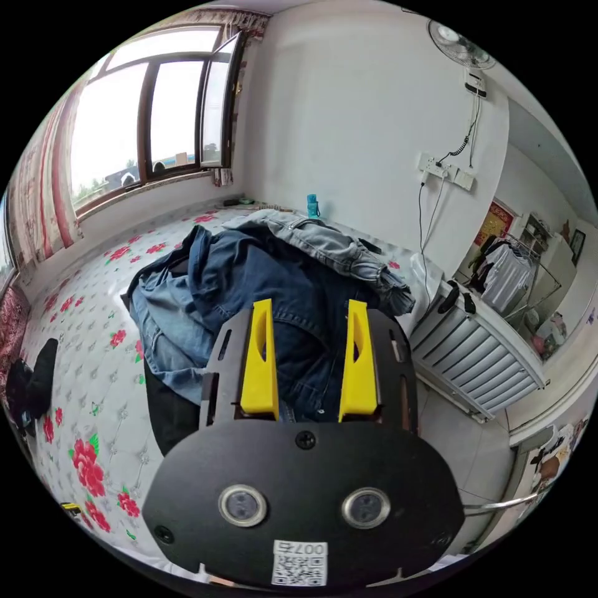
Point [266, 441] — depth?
0.045 m
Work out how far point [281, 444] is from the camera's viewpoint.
0.044 m
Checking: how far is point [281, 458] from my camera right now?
0.041 m
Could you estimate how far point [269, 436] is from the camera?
0.046 m
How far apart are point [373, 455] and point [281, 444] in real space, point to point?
0.029 m
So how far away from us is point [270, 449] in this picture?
0.043 m
